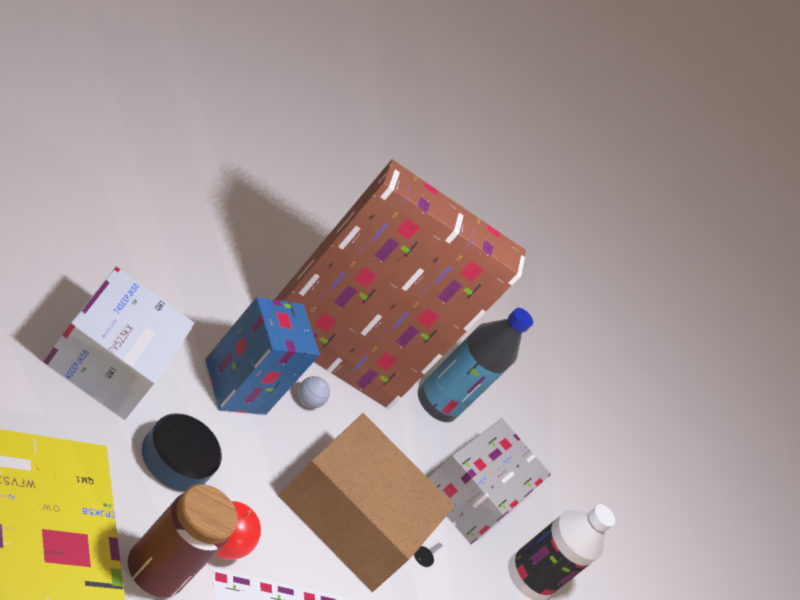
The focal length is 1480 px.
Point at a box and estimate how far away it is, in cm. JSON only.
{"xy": [261, 356], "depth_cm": 167.1}
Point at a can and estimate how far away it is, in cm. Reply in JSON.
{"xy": [181, 451], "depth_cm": 160.8}
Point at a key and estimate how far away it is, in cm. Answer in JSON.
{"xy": [426, 555], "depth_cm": 177.2}
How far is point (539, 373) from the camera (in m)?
2.14
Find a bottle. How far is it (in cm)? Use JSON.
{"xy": [560, 552], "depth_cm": 178.0}
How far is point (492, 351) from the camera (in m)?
1.86
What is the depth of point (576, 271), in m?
2.38
